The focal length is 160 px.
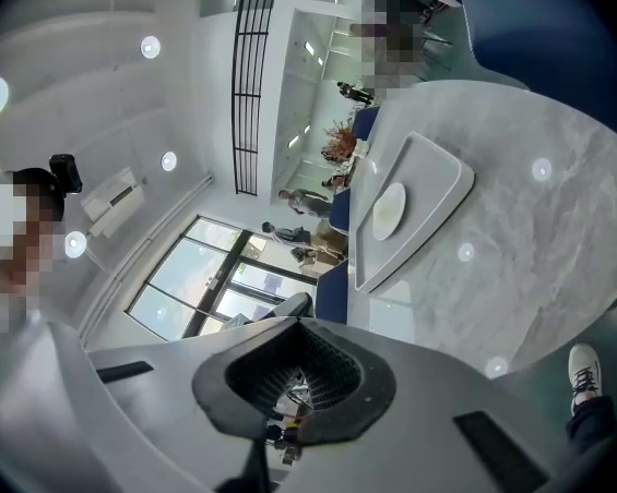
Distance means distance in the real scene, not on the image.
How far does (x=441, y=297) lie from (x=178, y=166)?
231.00 inches

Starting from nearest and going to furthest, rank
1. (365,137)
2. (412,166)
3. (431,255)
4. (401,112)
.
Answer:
(431,255) < (412,166) < (401,112) < (365,137)

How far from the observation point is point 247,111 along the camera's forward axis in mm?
3114

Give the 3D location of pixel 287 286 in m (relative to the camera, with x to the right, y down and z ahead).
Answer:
(-0.494, 0.964, 3.906)

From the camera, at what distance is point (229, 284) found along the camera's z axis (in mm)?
3597

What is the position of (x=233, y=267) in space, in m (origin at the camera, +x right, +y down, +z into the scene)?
(-1.844, 0.537, 3.808)

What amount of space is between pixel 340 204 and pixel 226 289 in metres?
3.489

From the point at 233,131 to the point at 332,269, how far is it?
15.157 ft

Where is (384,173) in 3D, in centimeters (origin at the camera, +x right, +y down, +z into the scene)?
(26.0, -24.1, 50.2)

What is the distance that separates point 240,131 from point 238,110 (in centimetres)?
54.3

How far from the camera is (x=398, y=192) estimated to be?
35.8 cm

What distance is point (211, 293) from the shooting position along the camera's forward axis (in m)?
3.323

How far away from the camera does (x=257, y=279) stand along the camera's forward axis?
3828 mm

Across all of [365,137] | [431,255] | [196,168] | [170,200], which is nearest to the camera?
[431,255]

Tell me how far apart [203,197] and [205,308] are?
339.1 cm

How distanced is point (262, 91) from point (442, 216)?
14.295 ft

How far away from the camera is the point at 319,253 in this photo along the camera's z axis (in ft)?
11.903

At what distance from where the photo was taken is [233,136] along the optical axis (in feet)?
11.832

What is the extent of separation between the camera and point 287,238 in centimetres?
322.3

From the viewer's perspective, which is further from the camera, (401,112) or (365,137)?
(365,137)

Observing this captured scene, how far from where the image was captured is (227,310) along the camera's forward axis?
3.260 m

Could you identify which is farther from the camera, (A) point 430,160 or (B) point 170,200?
(B) point 170,200

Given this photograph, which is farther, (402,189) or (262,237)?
(262,237)
